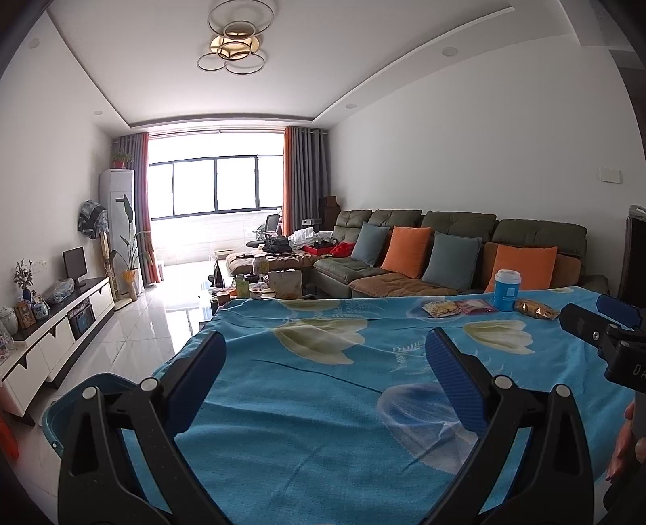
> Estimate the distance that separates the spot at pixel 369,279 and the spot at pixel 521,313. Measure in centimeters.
146.6 cm
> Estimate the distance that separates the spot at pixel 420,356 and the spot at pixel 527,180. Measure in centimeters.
174.5 cm
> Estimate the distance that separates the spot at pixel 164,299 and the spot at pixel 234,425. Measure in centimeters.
307.6 cm
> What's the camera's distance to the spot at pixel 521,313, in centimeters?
36.5 cm
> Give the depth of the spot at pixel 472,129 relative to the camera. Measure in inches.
62.9 in
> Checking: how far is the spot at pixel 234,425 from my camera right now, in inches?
7.1 in
